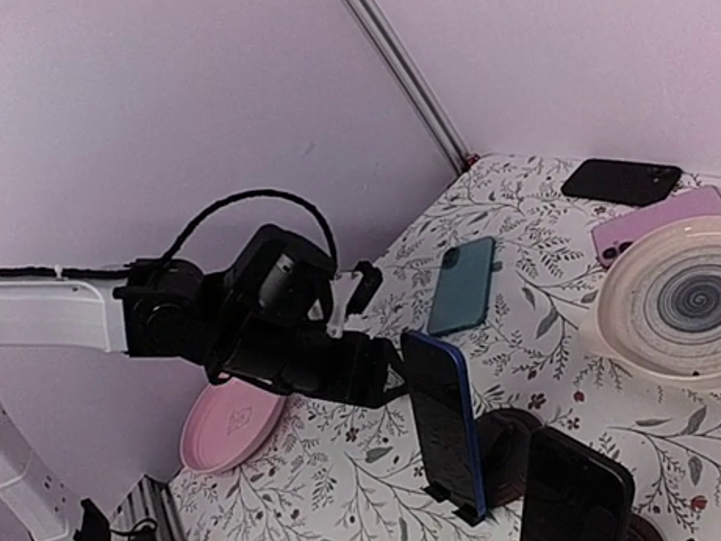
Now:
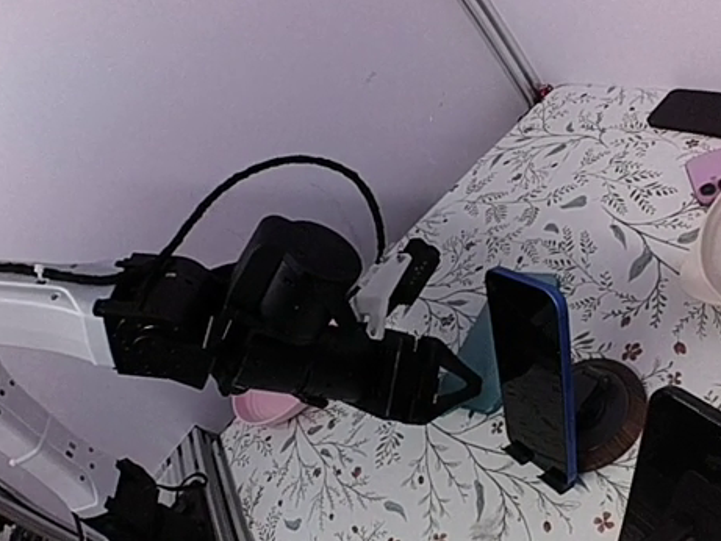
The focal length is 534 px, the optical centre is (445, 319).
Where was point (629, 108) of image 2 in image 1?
[546, 178]
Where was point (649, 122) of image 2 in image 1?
[563, 191]
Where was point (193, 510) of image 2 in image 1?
out of view
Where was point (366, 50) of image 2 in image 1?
[306, 124]
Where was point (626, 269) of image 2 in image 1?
[534, 328]
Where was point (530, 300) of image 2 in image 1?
[436, 358]
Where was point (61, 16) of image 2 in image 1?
[29, 81]
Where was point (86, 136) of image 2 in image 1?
[48, 197]
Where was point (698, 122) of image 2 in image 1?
[606, 190]
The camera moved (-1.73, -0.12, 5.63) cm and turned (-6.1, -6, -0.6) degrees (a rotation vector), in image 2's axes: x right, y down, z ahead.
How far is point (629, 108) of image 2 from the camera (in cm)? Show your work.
Same point in image 1: (546, 178)
Lens distortion: too large to triangulate
Depth by eye ≈ 59.6 cm
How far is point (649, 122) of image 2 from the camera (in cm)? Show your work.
Same point in image 1: (563, 191)
Lens distortion: too large to triangulate
Depth by eye ≈ 54.9 cm
